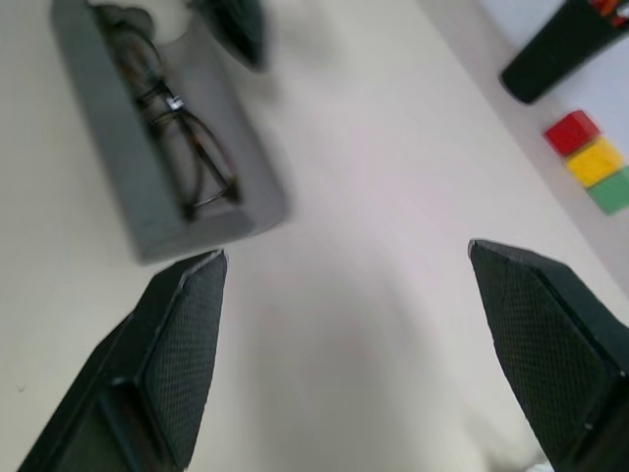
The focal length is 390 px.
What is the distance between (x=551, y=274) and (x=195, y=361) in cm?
7.0

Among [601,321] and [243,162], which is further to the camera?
[243,162]

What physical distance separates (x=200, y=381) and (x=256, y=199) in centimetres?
16.3

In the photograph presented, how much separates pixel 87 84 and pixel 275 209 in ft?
0.397

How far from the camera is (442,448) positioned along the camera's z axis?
8.19 inches

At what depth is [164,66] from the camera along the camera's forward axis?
245mm

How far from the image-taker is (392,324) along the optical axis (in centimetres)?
23.1

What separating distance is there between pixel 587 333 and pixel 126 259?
0.580 ft

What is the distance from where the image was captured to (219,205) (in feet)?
0.724

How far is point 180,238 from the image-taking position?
198mm

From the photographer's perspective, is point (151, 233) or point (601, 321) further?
point (151, 233)

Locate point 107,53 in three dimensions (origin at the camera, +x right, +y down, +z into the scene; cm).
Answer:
(-10.9, -9.8, 20.7)

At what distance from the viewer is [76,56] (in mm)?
209

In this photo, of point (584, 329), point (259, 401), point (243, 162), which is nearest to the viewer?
point (584, 329)

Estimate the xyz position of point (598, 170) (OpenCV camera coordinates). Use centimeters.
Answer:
(33.5, -7.5, 44.6)

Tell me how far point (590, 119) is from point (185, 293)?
55.2 centimetres

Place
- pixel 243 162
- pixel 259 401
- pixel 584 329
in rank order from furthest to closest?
pixel 243 162
pixel 259 401
pixel 584 329

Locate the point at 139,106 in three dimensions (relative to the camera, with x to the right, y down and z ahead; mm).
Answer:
(-97, -73, 219)

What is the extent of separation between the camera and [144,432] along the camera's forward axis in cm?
6.1

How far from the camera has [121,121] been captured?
0.193m

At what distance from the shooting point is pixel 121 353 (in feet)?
0.197

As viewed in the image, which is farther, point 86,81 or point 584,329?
point 86,81

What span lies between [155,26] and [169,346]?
0.887 ft
